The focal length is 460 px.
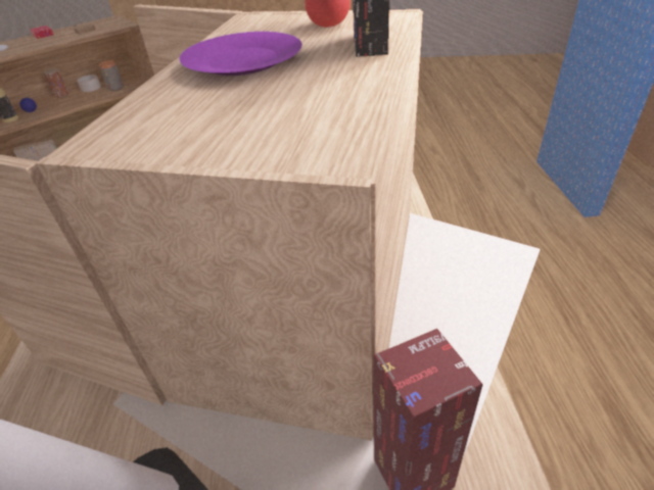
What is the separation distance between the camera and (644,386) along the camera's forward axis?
147.8 cm

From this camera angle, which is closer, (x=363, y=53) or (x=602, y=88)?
(x=363, y=53)

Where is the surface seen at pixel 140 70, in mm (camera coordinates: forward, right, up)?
(2369, -969, 905)

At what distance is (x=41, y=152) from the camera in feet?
7.487

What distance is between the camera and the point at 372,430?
1.858 ft

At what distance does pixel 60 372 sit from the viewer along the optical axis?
687 millimetres

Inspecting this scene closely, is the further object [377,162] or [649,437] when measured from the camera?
[649,437]

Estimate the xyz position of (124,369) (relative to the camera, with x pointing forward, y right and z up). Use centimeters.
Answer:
(59.1, -26.3, -16.1)

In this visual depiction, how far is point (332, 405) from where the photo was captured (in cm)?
53.9

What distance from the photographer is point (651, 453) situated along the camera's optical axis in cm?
131.8

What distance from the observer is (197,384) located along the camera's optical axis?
1.907 ft

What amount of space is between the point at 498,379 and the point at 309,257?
38.9 cm

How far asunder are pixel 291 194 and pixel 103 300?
0.906 feet

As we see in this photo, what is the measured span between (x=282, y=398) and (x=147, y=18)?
27.51 inches

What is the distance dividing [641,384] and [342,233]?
5.185 ft

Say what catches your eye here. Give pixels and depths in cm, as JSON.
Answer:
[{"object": "box", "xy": [422, 412], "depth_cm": 37.0}, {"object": "plate", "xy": [240, 52], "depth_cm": 56.4}]

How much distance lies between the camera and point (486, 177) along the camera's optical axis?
8.052ft

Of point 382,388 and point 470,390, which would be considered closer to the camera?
point 470,390
